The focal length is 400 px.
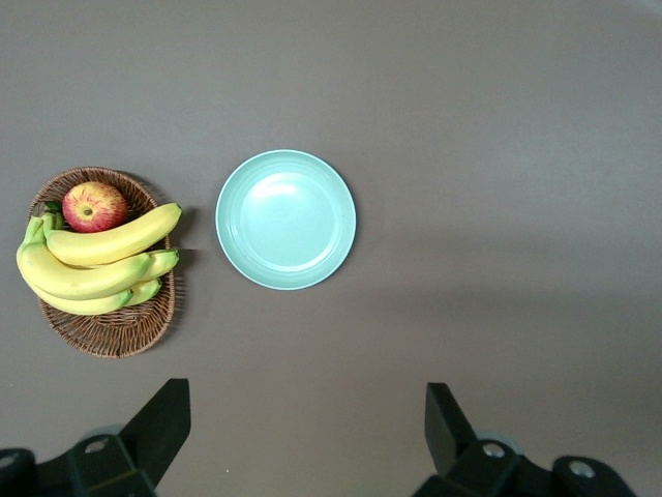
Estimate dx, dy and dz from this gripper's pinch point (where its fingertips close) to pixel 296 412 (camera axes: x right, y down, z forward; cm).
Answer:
(-5.0, 19.3, 47.5)

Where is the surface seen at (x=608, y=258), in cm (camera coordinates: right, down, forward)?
(41.0, 0.8, 59.4)

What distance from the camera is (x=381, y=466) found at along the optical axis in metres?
0.652

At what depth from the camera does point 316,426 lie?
643 millimetres

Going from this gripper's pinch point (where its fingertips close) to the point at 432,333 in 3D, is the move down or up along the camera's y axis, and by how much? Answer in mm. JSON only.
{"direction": "down", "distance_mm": 62}

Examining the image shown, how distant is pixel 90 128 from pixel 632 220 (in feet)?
2.627

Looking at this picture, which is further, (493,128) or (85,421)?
(85,421)

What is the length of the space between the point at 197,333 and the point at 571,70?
0.665m

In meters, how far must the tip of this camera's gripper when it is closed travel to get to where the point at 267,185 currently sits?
0.451

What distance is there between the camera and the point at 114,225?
537mm

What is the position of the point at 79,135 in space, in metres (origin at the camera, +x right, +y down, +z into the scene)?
(-0.368, -0.170, 0.574)

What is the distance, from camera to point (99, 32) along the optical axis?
551 mm

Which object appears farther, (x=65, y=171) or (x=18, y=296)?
(x=18, y=296)

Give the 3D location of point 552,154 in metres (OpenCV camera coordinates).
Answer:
(0.313, -0.141, 0.571)

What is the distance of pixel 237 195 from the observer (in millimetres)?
573

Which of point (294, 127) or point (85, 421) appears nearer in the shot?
point (294, 127)

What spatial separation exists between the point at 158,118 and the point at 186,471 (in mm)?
562

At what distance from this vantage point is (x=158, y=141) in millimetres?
574

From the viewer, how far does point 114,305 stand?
1.765 ft

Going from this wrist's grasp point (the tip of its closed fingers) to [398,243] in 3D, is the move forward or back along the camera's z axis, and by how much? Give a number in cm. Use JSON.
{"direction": "forward", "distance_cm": 43.0}

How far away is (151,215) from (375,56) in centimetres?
37.5

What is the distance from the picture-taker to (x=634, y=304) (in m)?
0.605

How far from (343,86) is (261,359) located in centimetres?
42.5

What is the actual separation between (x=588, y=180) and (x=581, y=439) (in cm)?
41.1

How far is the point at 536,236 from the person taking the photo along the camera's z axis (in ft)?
1.936
